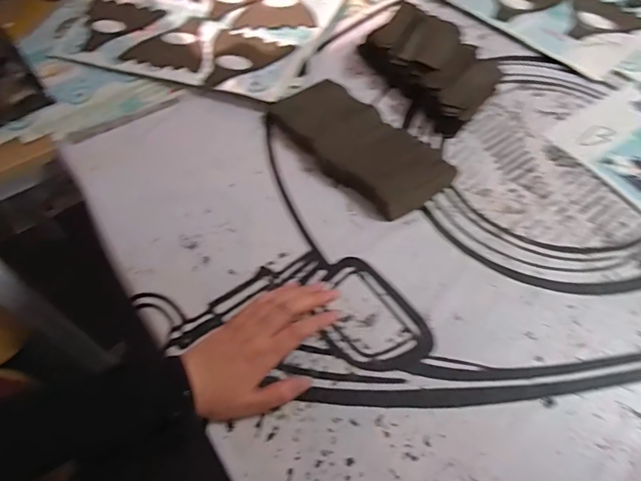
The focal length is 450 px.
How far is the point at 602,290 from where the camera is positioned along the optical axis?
1.527 ft

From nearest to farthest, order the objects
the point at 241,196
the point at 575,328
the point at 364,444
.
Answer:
the point at 364,444 < the point at 575,328 < the point at 241,196

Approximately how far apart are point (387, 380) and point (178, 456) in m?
0.408

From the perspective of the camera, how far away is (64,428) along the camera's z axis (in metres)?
0.624

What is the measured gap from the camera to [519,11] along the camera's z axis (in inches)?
28.40

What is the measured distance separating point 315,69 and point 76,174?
35.1 centimetres

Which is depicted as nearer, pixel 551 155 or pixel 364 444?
pixel 364 444

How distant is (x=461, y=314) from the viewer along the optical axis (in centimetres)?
45.4

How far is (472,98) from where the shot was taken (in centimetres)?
57.2

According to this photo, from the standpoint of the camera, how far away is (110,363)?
0.663 meters

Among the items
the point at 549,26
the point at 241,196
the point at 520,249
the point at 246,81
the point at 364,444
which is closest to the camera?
the point at 364,444

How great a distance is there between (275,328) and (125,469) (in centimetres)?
42.9

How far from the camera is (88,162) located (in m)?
0.571

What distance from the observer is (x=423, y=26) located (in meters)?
0.627

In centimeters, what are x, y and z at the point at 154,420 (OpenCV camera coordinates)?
(-24.7, 26.7, 67.8)

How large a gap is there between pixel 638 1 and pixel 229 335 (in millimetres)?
818

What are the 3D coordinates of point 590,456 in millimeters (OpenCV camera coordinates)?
(227, 181, 382)

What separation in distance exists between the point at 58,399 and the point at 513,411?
0.575m

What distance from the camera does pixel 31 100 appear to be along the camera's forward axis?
2.025ft

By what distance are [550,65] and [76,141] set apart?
0.666 metres

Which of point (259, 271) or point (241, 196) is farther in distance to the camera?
point (241, 196)

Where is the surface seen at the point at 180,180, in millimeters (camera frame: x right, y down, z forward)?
(-170, -73, 555)

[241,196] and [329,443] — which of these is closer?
[329,443]
